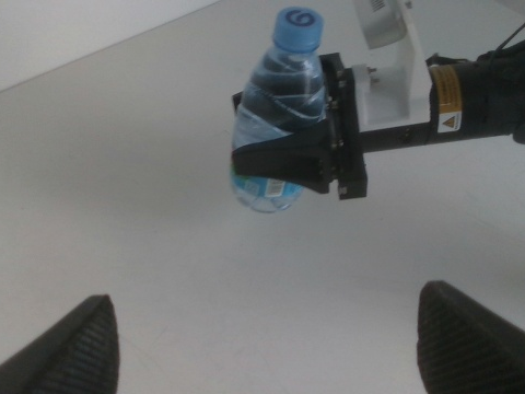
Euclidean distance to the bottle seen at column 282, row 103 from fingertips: 23.3 cm
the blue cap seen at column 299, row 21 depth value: 31.8 cm
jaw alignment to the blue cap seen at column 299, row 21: right 2.4 cm, up 5.8 cm
